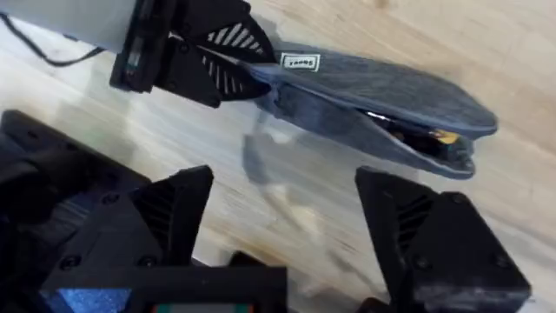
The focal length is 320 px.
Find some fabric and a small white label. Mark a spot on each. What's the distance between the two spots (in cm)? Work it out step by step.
Fabric: pixel (315, 99), depth: about 25.9 cm
Small white label: pixel (292, 60), depth: about 30.1 cm
Gap across the image: about 4.7 cm
Depth gap = 30.1 - 25.9 = 4.2 cm
Distance = sqrt(gap across the image^2 + depth gap^2) = sqrt(4.7^2 + 4.2^2) = 6.3 cm
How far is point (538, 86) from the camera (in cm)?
31.6
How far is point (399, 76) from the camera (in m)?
0.274
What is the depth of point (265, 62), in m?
0.281
